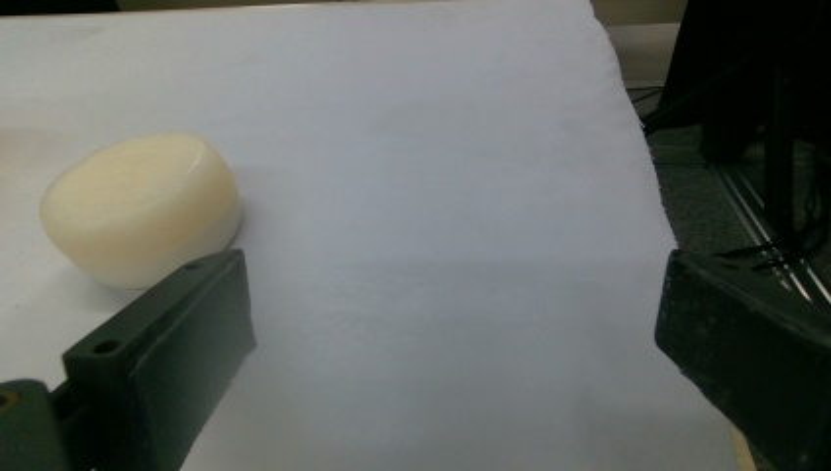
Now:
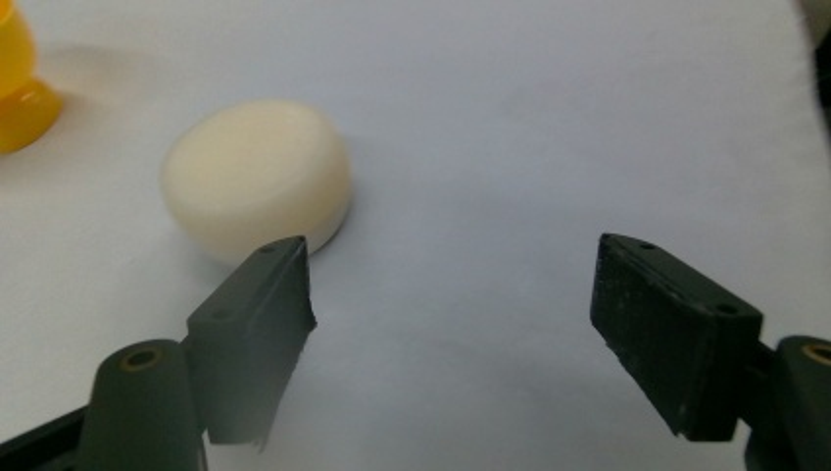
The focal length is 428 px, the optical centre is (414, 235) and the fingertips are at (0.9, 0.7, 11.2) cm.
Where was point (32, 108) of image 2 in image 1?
out of view
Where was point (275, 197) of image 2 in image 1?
[155, 207]
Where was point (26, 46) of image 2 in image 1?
out of view
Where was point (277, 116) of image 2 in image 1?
[159, 144]
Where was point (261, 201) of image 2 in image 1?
[142, 212]
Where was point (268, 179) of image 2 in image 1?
[149, 193]
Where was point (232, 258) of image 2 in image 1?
[125, 278]
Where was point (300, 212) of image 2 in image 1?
[183, 220]
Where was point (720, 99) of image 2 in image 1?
[555, 94]
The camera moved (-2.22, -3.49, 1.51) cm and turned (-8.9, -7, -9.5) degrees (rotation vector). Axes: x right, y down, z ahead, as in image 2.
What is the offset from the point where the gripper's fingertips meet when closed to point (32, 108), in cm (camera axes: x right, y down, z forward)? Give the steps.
In image 1: out of view, so can't triangulate
Depth ≈ 22.0 cm
Right of the camera ≈ -19.9 cm
Down from the camera ≈ -6.5 cm
From the fingertips = (right, down, depth) - fingertips = (-19.9, -6.5, 22.0) - (0.9, 0.7, 11.2) = (-20.8, -7.2, 10.8) cm
If I closed now, would that point be between the fingertips? no
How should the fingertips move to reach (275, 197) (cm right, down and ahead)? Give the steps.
In image 1: (155, 207)
Lens distortion: small
Without the rotation = (155, 207) rotated by (8.9, 7, 9.5) degrees = (229, 106)
Disparity in y = 106 - 197 = -91 px
Pixels from centre = 106 - 235 = -129 px
Depth = (focal length × move down - pixels from centre × move ahead) / disparity = (428 × (-3.49) - (-129) × 1.51) / (-91) = (-1493.72 - (-194.79)) / (-91) = -1298.93 / (-91) = 14.3 cm
Right of the camera = (x - centre x) × depth / focal length = (275 - 414) × 14.3 / 428 = -4.6 cm
Down from the camera = (y - centre y) × depth / focal length = (197 - 235) × 14.3 / 428 = -1.3 cm
From the fingertips = (right, down, depth) - fingertips = (-4.6, -1.3, 14.3) - (0.9, 0.7, 11.2) = (-5.5, -2.0, 3.1) cm
If I closed now, would that point be between the fingertips? no
